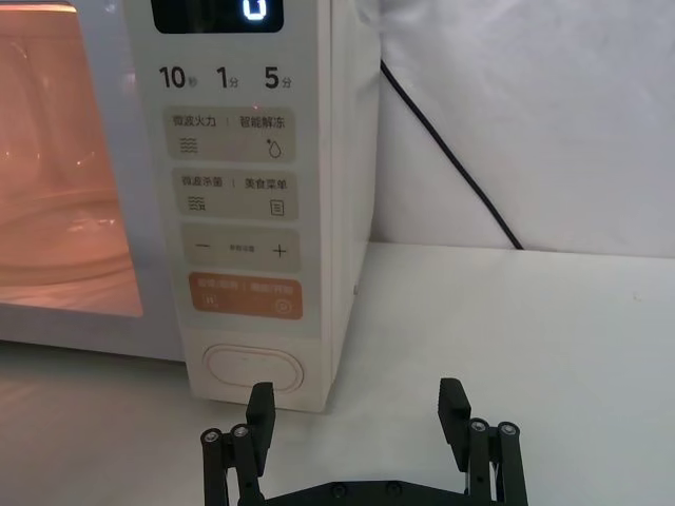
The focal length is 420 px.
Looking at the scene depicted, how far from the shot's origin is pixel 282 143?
0.17m

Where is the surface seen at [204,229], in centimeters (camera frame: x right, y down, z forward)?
(-6.3, -1.2, 19.6)

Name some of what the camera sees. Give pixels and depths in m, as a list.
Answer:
- button (252, 369): 0.230 m

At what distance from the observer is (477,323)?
13.65 inches

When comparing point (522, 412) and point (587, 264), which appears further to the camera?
point (587, 264)

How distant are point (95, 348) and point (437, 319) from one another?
257 millimetres

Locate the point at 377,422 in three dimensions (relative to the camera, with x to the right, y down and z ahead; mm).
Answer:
(25, 102, 253)

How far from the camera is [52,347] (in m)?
0.31

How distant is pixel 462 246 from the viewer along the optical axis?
487 mm

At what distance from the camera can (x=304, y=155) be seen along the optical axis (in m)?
0.17

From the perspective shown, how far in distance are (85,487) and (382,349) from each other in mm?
199

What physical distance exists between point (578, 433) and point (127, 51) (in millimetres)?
308

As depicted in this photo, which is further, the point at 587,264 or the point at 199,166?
the point at 587,264

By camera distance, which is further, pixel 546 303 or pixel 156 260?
pixel 546 303

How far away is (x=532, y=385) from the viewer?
0.28 metres

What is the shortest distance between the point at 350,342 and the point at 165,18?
0.24 metres

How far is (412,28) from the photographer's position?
1.301ft

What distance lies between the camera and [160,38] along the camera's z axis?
0.16m
